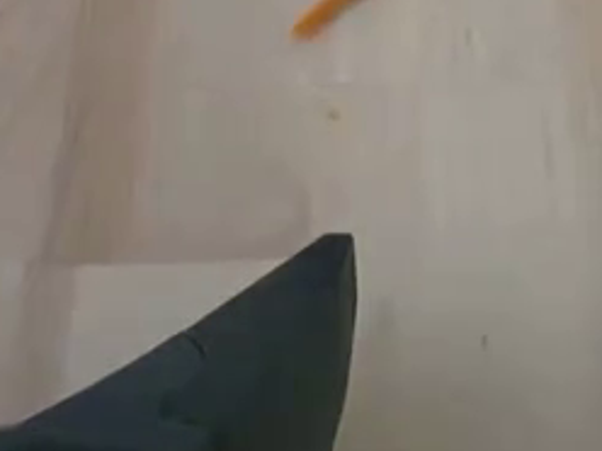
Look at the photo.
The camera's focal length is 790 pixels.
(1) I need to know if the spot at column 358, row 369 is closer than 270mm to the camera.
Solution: yes
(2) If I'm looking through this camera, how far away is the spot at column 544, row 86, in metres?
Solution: around 0.137m
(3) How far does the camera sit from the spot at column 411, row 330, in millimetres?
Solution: around 131mm
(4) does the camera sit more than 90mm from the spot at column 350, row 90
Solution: yes
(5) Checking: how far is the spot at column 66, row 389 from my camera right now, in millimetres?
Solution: around 139mm
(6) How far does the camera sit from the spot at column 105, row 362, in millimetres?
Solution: around 139mm
